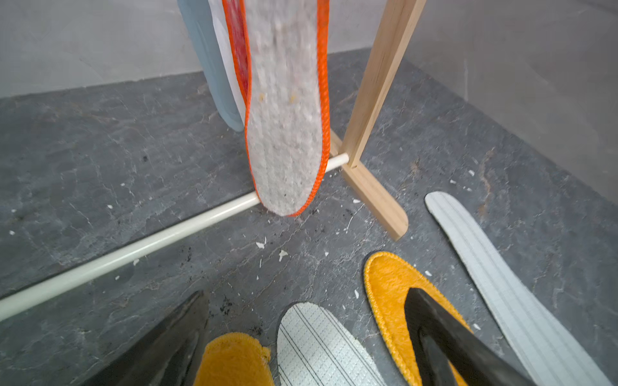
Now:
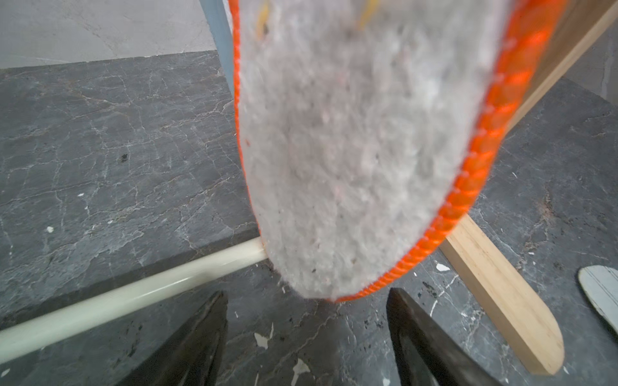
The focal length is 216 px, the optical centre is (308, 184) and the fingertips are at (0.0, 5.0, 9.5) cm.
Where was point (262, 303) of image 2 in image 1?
[258, 228]
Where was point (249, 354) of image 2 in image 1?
[255, 252]
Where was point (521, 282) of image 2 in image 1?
[392, 200]
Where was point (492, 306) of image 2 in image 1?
[377, 213]
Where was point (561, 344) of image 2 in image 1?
[407, 224]
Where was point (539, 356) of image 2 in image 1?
[396, 230]
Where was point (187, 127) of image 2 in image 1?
[185, 134]
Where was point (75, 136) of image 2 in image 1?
[101, 146]
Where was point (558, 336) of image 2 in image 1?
[406, 221]
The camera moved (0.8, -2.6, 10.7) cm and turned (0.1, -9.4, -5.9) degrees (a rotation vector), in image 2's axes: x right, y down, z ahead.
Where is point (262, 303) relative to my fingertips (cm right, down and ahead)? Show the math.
In image 1: (258, 228)
Lens distortion: small
Without the rotation = (258, 228) rotated by (-0.1, 9.4, 5.9) degrees = (290, 224)
Parallax in y = 224 − 303 = -79 px
Pixels from centre = 224 − 184 = 40 px
Depth = (focal length × move down − pixels from centre × move ahead) ÷ parallax = (216 × (-2.6) − 40 × 10.7) ÷ (-79) = (-561.6 − 428) ÷ (-79) = -989.6 ÷ (-79) = 12.5 cm
Right of the camera ≈ -2.7 cm
Down from the camera ≈ 6.4 cm
Offset = (right, down, depth) − fingertips = (-2.7, 6.4, 12.5) − (0.0, 5.0, 9.5) = (-2.7, 1.4, 3.0) cm
If I closed now, would that point be between the fingertips? no
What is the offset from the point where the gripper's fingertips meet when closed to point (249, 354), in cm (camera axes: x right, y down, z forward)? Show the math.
In image 1: (255, 252)
Lens distortion: small
Without the rotation = (255, 252) rotated by (-0.1, 9.4, 5.9) degrees = (285, 247)
Parallax in y = 247 − 354 = -107 px
Pixels from centre = 247 − 184 = 63 px
Depth = (focal length × move down − pixels from centre × move ahead) ÷ parallax = (216 × (-2.6) − 63 × 10.7) ÷ (-107) = (-561.6 − 674.1) ÷ (-107) = -1235.7 ÷ (-107) = 11.5 cm
Right of the camera ≈ -3.2 cm
Down from the camera ≈ 8.5 cm
Offset = (right, down, depth) − fingertips = (-3.2, 8.5, 11.5) − (0.0, 5.0, 9.5) = (-3.2, 3.5, 2.0) cm
If I closed now, would that point be between the fingertips? no
